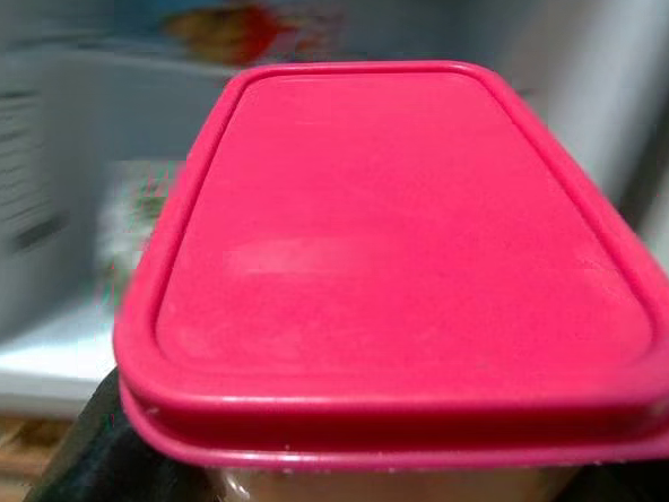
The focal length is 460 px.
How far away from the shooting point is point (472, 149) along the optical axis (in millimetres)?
72

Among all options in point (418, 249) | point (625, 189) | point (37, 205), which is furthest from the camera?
point (37, 205)

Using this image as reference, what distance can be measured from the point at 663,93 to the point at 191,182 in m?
0.246

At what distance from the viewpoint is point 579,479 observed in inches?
2.46

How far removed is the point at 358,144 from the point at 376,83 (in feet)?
0.070

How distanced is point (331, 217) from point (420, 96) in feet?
0.115

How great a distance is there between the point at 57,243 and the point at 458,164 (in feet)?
1.211

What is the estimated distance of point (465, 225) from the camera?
6.2 centimetres

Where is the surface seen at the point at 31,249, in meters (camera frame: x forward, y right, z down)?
(0.328, -0.219, -0.001)

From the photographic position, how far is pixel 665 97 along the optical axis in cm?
22.2

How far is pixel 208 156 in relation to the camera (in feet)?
0.233

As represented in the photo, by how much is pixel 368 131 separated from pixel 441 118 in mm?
13

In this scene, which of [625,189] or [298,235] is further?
[625,189]

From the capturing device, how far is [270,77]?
0.301 ft

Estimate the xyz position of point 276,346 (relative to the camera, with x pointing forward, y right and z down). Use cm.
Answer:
(5.3, -0.7, 1.1)

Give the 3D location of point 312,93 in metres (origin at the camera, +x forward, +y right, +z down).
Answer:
(0.086, -0.004, -0.030)

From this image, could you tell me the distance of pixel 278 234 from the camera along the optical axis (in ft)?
0.202

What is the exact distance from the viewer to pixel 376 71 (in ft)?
0.300

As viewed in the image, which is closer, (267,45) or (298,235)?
(298,235)

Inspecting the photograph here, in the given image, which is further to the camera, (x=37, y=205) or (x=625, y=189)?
(x=37, y=205)

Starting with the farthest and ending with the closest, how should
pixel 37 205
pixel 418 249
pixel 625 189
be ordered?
pixel 37 205 → pixel 625 189 → pixel 418 249

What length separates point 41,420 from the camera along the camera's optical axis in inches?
12.43
